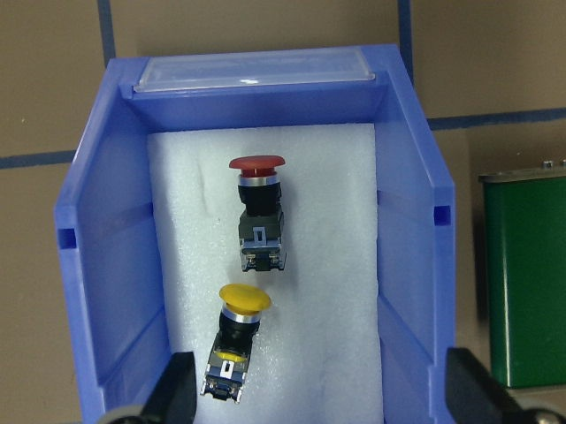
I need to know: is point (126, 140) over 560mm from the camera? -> No
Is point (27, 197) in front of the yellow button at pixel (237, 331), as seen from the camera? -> No
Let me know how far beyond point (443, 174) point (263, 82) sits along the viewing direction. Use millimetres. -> The gap is 59mm.
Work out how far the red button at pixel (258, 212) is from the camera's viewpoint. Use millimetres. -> 282mm from the camera.
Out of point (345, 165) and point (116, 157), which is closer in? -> That would be point (116, 157).
